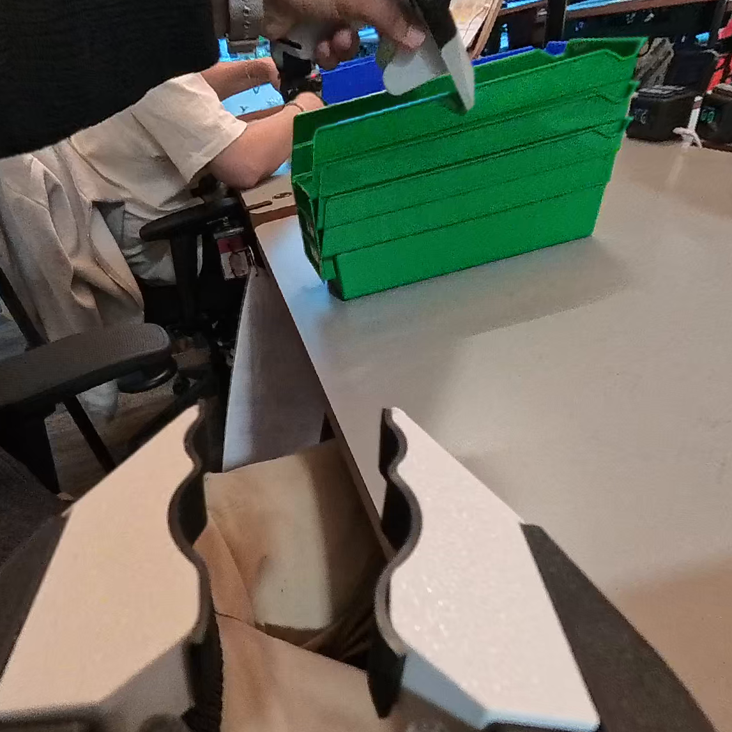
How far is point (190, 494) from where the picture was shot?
3.70 inches

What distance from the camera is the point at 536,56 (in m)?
0.578

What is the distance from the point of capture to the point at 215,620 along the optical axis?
295mm

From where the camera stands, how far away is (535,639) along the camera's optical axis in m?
0.069

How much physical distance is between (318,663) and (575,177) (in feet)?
1.600

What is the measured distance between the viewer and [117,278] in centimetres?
102.1

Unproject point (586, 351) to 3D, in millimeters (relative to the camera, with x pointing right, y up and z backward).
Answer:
(157, 3, -409)

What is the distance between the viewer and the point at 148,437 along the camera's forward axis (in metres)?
1.575

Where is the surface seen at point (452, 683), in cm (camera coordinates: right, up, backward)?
(1.1, -4.1, -6.1)

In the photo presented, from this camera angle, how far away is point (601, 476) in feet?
0.979

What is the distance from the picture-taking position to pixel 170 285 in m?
1.198

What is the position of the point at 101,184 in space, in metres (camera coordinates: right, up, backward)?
(-0.512, 0.334, -0.999)

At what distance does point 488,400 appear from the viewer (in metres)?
0.371
